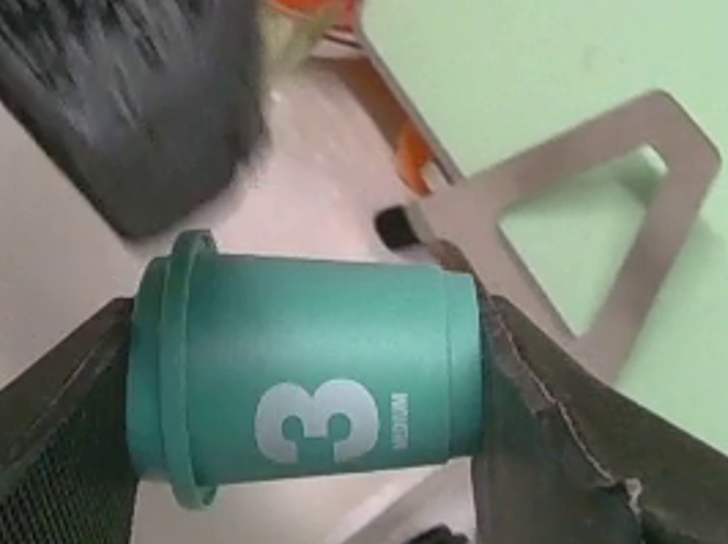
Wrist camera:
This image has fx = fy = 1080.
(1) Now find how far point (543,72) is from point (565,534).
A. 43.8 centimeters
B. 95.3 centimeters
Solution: A
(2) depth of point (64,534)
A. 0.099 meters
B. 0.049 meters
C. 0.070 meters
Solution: A
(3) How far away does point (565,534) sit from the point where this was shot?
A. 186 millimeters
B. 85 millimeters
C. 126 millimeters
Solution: B
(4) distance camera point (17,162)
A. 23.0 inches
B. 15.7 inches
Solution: B
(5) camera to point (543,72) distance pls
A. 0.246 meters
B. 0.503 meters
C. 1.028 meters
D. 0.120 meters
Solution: B
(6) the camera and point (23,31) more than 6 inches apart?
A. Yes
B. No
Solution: B
